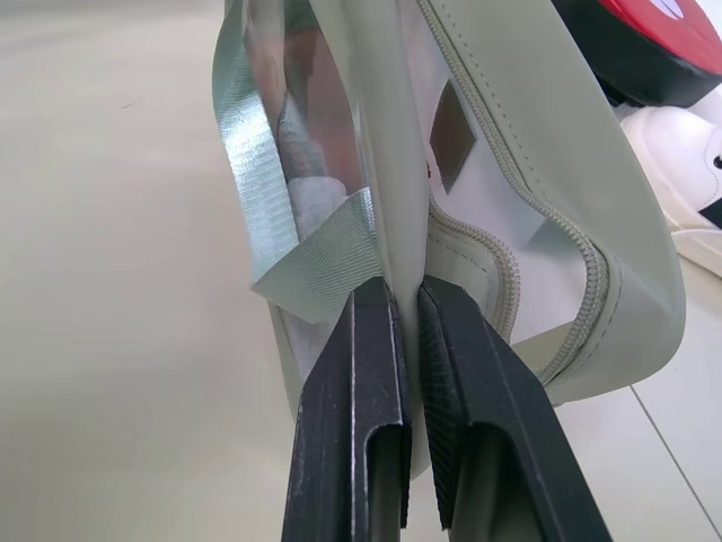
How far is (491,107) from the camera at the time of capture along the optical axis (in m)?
0.109

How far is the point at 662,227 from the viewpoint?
0.106 meters

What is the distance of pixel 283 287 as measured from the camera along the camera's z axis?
0.448ft

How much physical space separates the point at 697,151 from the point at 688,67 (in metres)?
0.092

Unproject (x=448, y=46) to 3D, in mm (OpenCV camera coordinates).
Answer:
(23, -56, 111)

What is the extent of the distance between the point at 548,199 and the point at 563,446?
0.064m

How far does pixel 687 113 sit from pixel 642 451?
0.262m

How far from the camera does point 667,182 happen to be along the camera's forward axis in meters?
0.335

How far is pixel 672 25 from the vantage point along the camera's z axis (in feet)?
1.256

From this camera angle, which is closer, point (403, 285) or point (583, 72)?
point (403, 285)

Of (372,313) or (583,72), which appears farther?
(583,72)

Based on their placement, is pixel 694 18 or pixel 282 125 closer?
pixel 282 125

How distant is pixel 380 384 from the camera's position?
61 mm

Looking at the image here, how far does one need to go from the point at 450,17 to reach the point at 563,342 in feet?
0.276

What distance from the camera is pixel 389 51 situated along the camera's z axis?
0.088 metres

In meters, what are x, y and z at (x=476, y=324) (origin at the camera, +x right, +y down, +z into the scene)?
(0.019, 0.009, 0.071)

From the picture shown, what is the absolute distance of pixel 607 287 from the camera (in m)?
0.091
